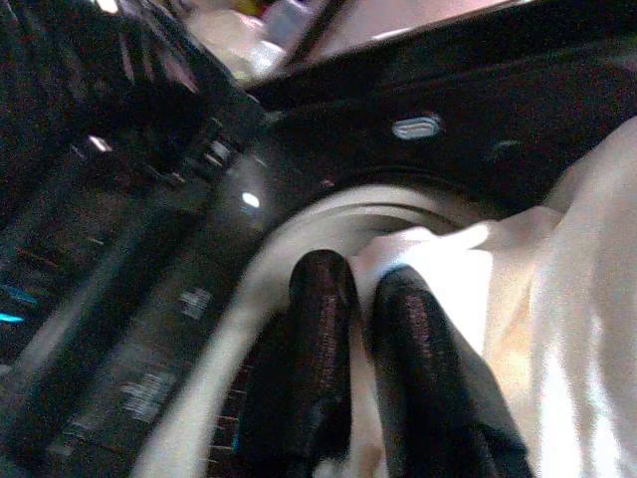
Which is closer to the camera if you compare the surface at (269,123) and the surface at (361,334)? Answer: The surface at (361,334)
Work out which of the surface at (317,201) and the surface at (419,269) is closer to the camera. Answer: The surface at (419,269)
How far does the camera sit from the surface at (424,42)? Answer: 12.2 inches
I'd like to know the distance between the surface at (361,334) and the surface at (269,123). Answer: 15.8 inches
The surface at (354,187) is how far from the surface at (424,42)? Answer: 6.6 inches
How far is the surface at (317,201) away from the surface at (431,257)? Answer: 14.9 inches
